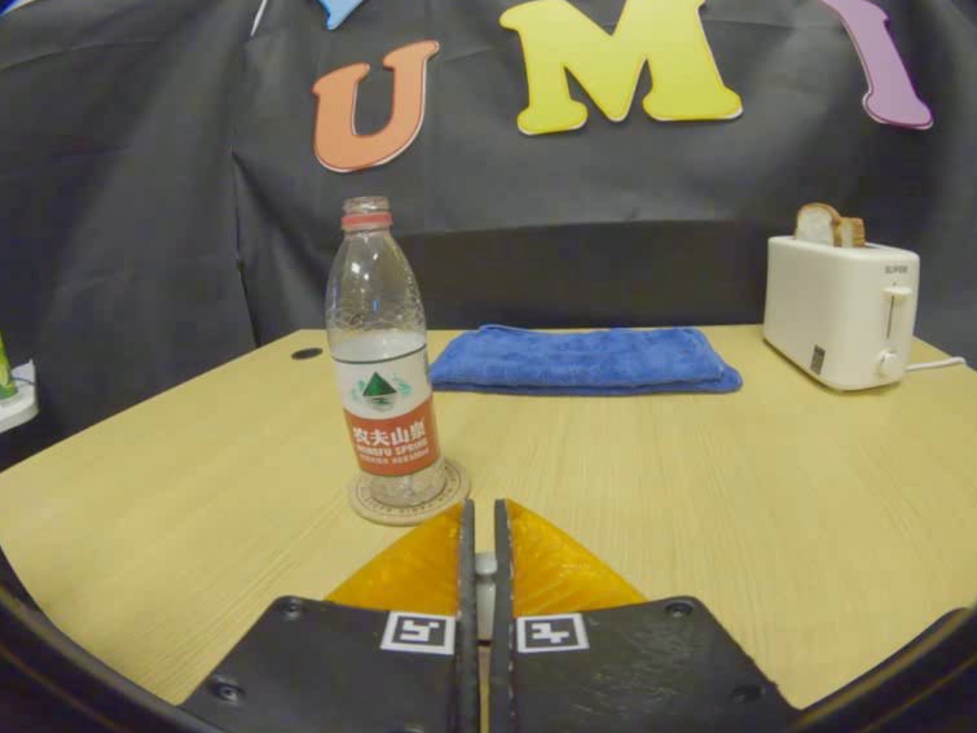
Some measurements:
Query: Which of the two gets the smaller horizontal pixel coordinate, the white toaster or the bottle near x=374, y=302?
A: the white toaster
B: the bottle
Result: B
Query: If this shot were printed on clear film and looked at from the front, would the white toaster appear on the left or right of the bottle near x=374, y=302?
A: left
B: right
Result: B
